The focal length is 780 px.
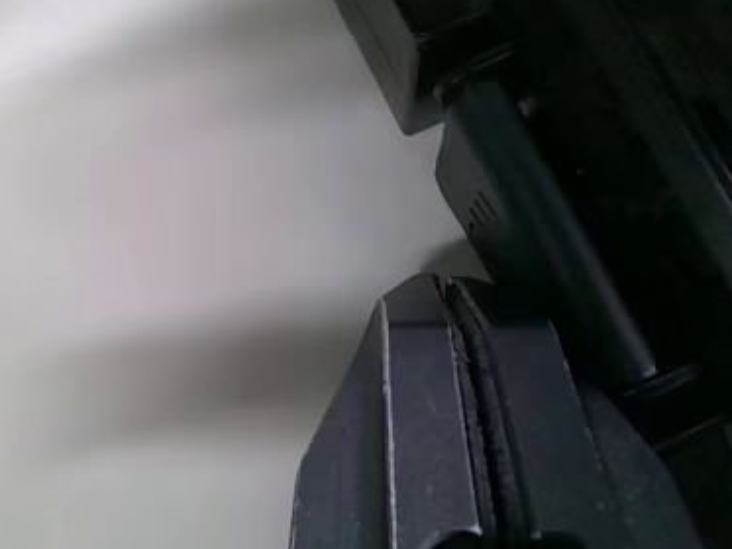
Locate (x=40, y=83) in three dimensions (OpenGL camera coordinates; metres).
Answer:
(-0.045, 0.026, -0.104)

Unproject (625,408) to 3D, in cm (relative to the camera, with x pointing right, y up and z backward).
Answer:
(2.5, -1.3, -7.5)

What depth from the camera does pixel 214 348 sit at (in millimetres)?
97

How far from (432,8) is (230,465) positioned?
58 millimetres

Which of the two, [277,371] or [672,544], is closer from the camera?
[672,544]

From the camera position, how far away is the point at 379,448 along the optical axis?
65 mm

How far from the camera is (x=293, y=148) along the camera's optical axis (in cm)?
10.3

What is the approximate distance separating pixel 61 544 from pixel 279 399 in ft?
0.100

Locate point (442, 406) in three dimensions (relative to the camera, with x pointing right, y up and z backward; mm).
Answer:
(7, -11, -68)

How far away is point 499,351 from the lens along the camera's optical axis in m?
0.075

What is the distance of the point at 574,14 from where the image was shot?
74mm

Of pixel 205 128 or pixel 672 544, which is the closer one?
pixel 672 544

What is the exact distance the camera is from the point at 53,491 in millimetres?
92

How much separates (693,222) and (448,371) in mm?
26

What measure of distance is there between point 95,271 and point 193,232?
0.044 feet

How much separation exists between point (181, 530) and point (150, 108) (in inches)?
2.15

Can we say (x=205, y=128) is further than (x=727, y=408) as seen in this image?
Yes

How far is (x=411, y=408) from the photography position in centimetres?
6.7

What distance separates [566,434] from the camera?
0.068 metres

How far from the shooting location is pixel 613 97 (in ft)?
0.242
